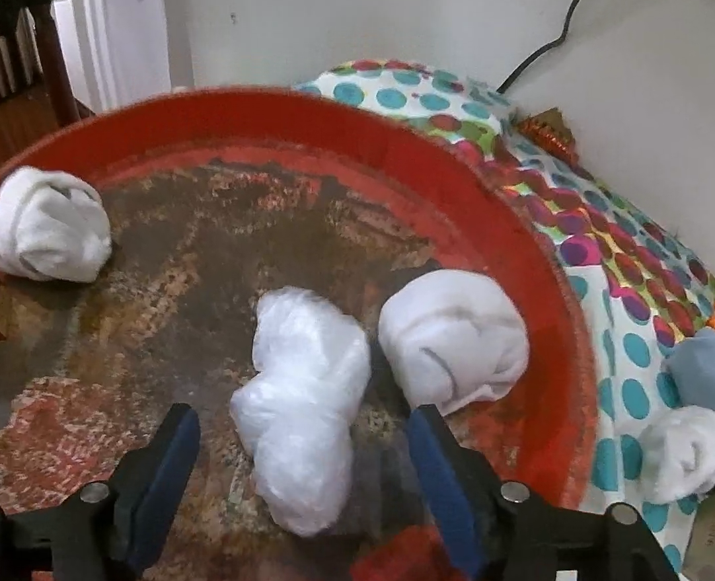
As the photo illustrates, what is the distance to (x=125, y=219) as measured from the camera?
0.662ft

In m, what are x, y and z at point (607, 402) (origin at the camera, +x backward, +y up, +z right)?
(-0.164, -0.051, 0.122)

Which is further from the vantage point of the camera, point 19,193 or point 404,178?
point 404,178

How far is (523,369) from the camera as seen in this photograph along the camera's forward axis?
0.501ft

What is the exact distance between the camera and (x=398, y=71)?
329mm

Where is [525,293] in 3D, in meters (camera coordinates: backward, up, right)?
(-0.191, -0.001, 0.084)

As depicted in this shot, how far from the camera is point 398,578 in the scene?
117 millimetres

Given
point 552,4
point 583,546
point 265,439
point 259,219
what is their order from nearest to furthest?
point 583,546, point 265,439, point 259,219, point 552,4

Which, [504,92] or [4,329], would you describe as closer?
[4,329]

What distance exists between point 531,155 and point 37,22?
0.987 meters

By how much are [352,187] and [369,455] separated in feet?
0.533

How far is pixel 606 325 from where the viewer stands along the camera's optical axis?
0.197m

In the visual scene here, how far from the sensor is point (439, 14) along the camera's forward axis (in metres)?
0.349

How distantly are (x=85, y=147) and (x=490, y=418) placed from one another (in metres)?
0.278

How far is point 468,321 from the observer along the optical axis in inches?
5.41

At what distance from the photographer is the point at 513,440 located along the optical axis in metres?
0.157

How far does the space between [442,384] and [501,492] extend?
5.9 cm

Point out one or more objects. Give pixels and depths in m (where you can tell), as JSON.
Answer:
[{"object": "crumpled plastic bag", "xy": [301, 400], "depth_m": 0.118}, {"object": "red tray", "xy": [403, 147], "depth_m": 0.243}, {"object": "white roll", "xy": [684, 453]}, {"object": "dotted bedspread", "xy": [628, 387], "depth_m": 0.189}, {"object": "rolled white sock", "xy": [456, 341], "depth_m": 0.134}, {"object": "blue sock", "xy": [714, 387]}]
